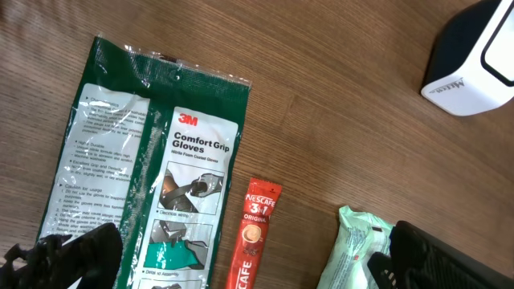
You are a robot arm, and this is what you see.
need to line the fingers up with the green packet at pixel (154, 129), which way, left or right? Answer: Left.
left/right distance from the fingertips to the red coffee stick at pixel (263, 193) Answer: Right by 0.5 centimetres.
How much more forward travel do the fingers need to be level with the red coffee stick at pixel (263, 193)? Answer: ~13.1 centimetres.
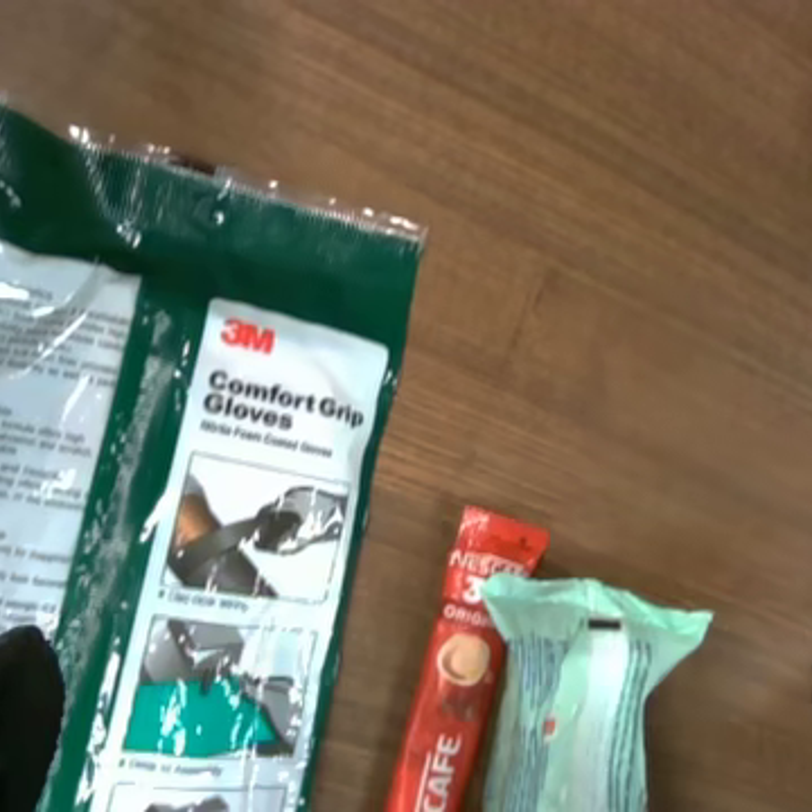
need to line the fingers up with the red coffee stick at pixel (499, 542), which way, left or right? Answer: Right.
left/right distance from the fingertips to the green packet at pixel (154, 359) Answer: Left by 8.4 centimetres.
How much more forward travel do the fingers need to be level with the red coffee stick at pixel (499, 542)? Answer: ~13.5 centimetres.
